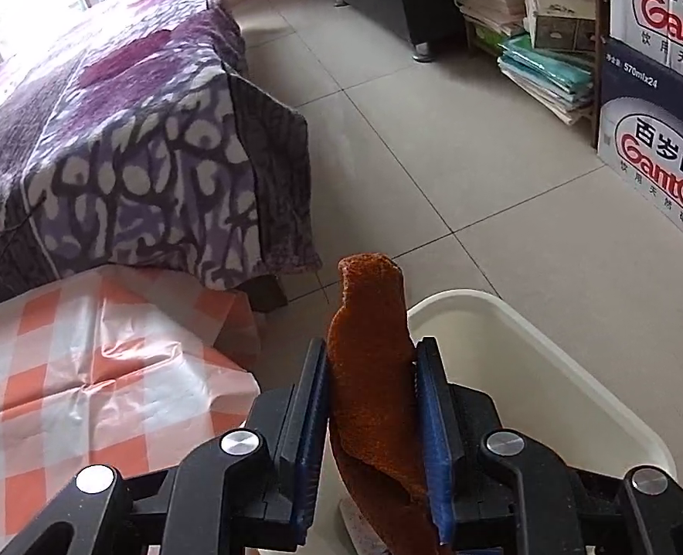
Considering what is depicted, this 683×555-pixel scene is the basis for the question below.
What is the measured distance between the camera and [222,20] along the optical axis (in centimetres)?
75.8

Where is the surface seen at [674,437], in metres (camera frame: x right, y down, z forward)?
(0.385, 0.199, 0.439)

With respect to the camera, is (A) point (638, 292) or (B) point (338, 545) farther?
(A) point (638, 292)

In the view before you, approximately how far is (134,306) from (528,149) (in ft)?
2.363

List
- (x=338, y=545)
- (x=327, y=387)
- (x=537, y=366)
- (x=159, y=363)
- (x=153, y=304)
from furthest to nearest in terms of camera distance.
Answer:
(x=153, y=304), (x=338, y=545), (x=159, y=363), (x=537, y=366), (x=327, y=387)

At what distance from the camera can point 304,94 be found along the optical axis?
1177 mm

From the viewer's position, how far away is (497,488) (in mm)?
70

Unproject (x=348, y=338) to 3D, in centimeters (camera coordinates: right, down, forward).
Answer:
(0.2, 1.3, 10.6)

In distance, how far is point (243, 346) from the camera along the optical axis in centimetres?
63.4

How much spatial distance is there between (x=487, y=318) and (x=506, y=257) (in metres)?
0.382

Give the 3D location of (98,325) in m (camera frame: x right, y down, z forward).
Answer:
(-0.240, 0.051, 0.427)

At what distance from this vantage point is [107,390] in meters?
0.365

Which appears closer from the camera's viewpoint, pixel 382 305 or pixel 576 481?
pixel 576 481

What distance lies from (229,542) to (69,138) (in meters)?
0.595

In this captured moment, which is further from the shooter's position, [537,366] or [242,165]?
[242,165]

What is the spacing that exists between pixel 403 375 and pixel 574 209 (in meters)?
0.707

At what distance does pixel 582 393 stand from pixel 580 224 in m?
0.493

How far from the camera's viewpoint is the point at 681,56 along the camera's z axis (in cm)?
46.5

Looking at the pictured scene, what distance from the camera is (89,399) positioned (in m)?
0.360

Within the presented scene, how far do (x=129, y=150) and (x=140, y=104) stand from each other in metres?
0.068

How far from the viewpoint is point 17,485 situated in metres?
0.314

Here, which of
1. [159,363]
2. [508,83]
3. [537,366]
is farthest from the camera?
[508,83]

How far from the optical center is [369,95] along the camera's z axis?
1.089 meters
